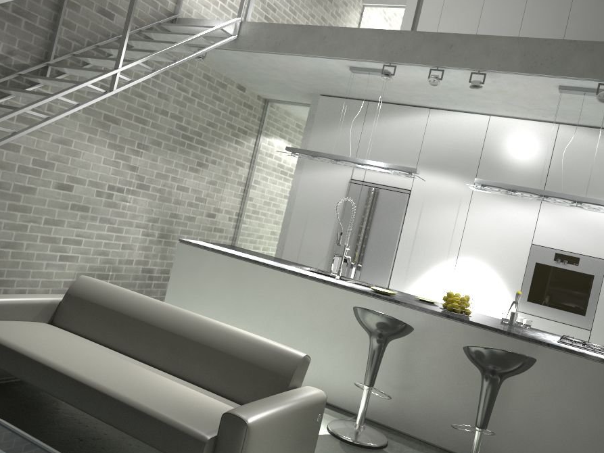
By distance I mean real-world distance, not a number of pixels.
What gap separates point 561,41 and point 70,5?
14.1 feet

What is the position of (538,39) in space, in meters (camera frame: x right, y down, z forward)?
(1.91, -1.52, 4.83)

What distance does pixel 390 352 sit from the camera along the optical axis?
4731 millimetres

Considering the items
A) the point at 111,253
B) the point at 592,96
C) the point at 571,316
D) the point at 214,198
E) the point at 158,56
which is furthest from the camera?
the point at 214,198

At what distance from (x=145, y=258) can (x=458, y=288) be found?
11.8ft

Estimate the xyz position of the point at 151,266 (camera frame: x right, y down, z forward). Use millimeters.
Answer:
(-1803, 480, 7184)

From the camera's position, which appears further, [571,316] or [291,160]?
[291,160]

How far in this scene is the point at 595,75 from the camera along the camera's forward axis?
461 centimetres

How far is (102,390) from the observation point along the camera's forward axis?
2909 millimetres

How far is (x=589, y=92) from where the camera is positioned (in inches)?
191

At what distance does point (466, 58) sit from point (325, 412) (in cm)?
316

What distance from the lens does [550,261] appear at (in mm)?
6018

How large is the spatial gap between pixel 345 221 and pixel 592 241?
2607 millimetres

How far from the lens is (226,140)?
26.1 ft

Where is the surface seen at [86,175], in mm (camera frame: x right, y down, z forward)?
(-2178, -516, 6044)

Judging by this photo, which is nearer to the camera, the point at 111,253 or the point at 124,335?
the point at 124,335

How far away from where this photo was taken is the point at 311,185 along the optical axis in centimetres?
734

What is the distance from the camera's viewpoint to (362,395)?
434 centimetres

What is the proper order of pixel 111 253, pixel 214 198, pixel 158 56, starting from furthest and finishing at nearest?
pixel 214 198 → pixel 111 253 → pixel 158 56

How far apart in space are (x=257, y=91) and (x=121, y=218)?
2741 millimetres

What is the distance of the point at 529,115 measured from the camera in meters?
6.14

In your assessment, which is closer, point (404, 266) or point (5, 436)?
point (5, 436)

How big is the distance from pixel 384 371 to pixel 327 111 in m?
3.65
